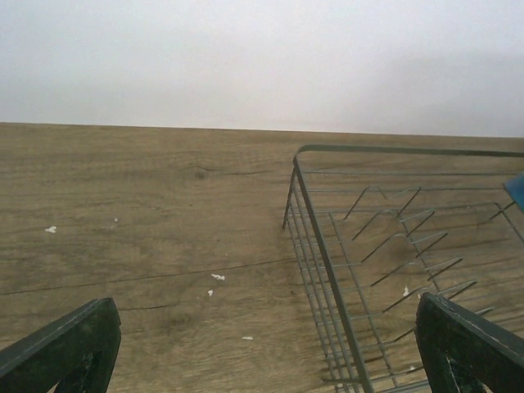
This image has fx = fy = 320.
### Determine the left-right offset of the dish rack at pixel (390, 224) from the fingertips. [metres] Roughly is fine. Tell me briefly.
For the dish rack: 0.18 m right.

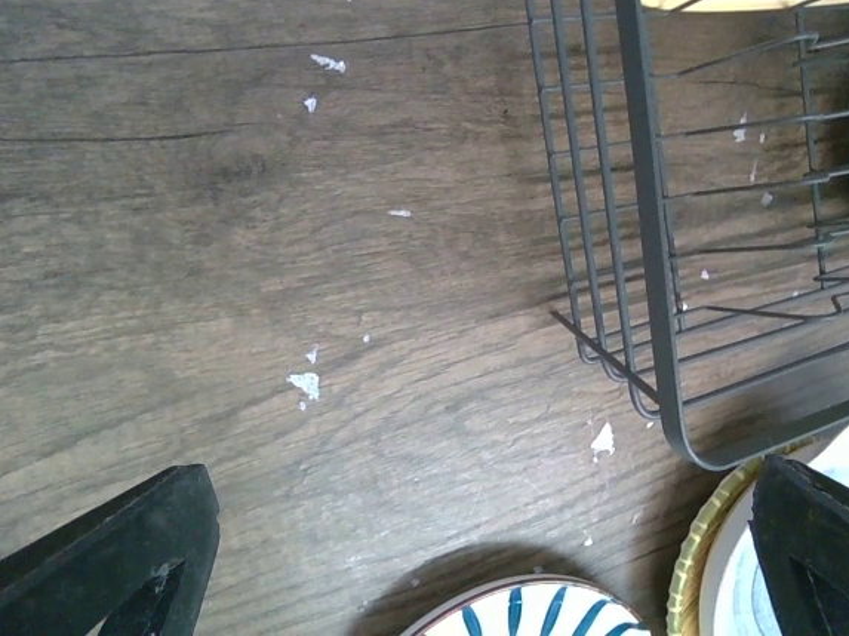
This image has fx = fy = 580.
### Determine the left-right offset of the striped plate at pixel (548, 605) from the fingertips. [metres] Roughly is fine. Tell me briefly.
For the striped plate: 0.04 m right.

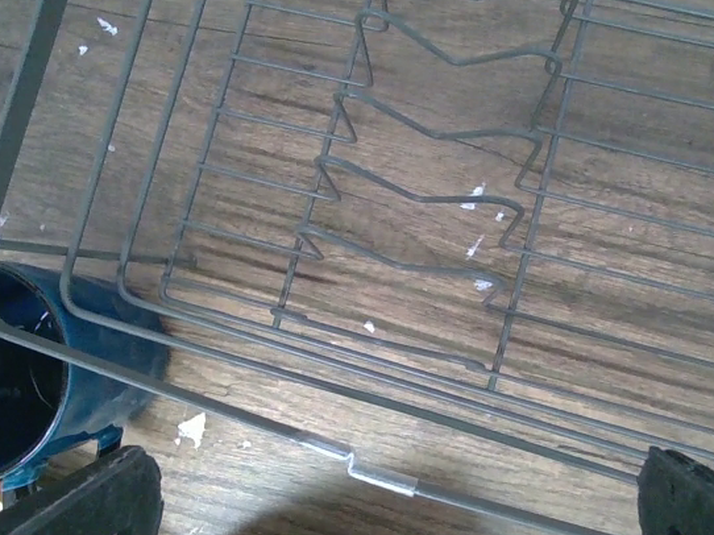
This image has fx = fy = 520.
### Determine the left-right offset of the dish rack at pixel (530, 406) from the fingertips. [metres] Roughly is fine. Tell me briefly.
For the dish rack: 0.07 m right.

